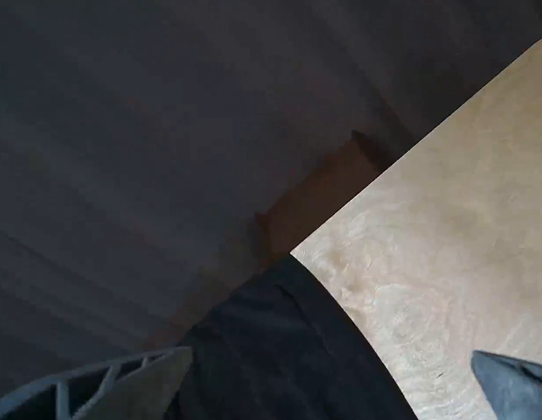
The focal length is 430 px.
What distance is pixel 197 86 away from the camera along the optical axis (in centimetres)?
101.7

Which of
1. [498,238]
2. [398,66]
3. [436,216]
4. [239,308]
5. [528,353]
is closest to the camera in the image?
[528,353]

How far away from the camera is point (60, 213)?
112.8 centimetres

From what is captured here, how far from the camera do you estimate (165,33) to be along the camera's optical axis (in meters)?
0.940

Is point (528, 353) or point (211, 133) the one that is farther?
point (211, 133)

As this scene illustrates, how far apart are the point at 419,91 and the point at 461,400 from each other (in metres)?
0.942

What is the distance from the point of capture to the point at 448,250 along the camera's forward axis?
0.338m

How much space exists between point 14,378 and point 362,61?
1484 millimetres

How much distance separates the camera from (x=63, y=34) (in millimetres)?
912

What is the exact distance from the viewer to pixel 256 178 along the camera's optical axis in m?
1.191

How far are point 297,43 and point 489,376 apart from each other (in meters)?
0.978

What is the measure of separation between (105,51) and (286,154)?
0.495 metres

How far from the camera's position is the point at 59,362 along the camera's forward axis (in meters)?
1.402

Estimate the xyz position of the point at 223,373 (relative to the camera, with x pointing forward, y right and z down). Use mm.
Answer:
(436, -52, 168)

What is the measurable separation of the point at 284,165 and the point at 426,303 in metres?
0.885

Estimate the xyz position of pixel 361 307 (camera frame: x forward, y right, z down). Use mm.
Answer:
(369, 79, 86)

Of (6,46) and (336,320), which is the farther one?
(6,46)

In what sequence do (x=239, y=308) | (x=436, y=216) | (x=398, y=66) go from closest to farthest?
(x=436, y=216), (x=239, y=308), (x=398, y=66)

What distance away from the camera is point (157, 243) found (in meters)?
1.235

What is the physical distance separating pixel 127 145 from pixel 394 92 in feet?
2.218

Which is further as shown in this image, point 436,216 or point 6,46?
point 6,46

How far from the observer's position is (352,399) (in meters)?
0.312

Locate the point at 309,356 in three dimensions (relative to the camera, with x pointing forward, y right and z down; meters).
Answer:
(0.363, 0.032, 0.127)
